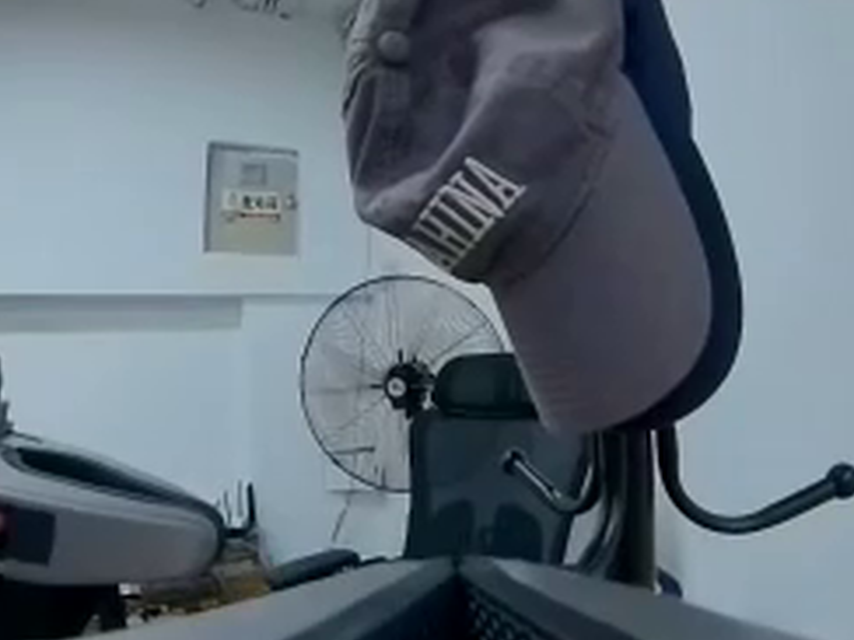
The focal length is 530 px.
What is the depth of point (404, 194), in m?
0.227
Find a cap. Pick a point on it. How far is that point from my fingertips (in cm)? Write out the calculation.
Where the fingertips would meet: pixel (436, 548), depth: about 10.7 cm
Cap: pixel (509, 148), depth: about 21.0 cm
Ahead = object depth - fingertip depth = 21.0 - 10.7 = 10.3 cm
Right of the fingertips: about 2.3 cm
Down from the fingertips: about -11.5 cm
Straight-line distance = sqrt(ahead^2 + right^2 + down^2) = sqrt(10.3^2 + 2.3^2 + (-11.5)^2) = 15.6 cm
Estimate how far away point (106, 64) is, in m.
1.956
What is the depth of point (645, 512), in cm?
29.3
